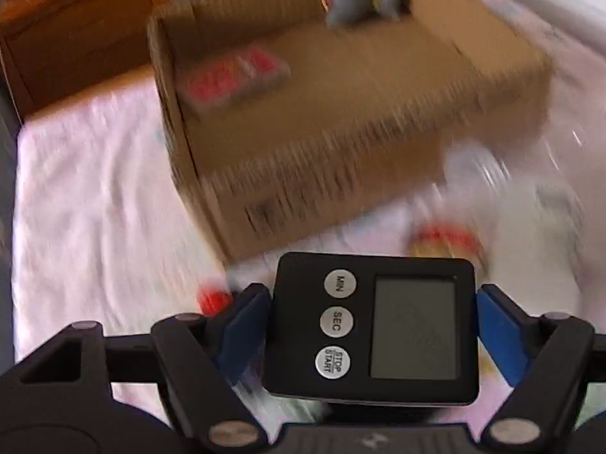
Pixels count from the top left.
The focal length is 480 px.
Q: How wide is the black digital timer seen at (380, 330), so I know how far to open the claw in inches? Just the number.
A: 2.5
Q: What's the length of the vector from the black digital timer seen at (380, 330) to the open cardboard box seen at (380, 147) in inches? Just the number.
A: 5.8
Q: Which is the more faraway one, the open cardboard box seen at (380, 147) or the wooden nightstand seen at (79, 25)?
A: wooden nightstand
